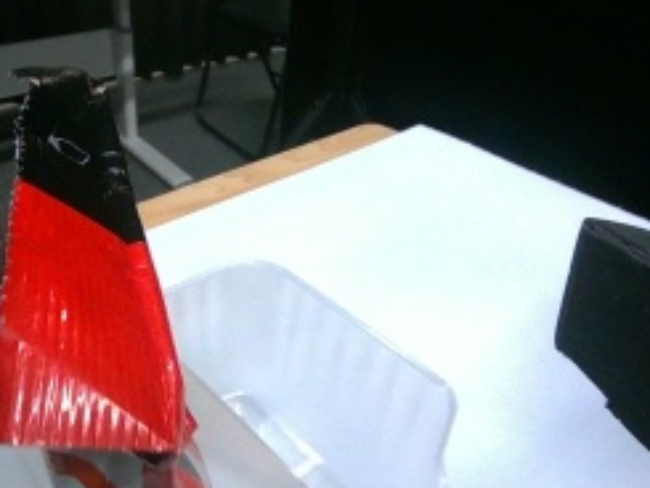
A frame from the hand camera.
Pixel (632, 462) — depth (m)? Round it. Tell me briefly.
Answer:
Roughly 0.35 m from the viewpoint.
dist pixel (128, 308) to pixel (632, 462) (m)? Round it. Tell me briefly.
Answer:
Just about 0.34 m.
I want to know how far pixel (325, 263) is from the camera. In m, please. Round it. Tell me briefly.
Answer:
Estimated at 0.46 m.
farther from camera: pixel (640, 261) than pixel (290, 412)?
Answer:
nope
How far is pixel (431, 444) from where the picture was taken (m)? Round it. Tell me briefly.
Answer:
It's about 0.26 m away.
